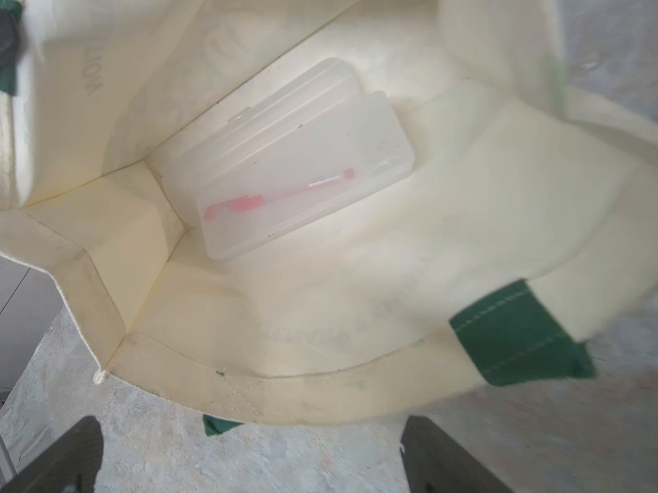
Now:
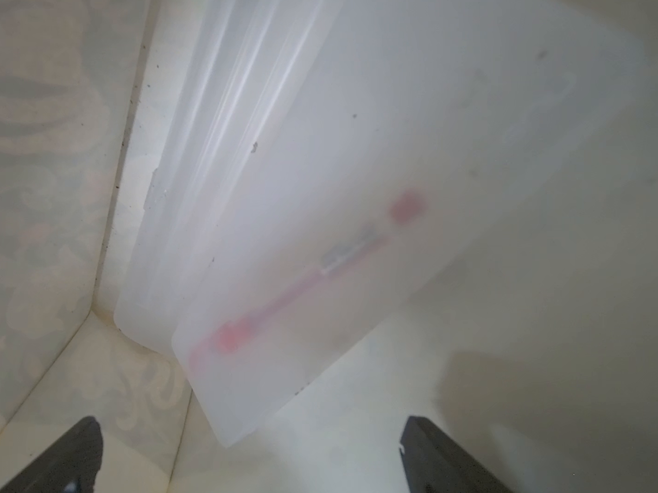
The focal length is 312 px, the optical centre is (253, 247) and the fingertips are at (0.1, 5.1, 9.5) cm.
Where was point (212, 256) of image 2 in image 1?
[255, 161]
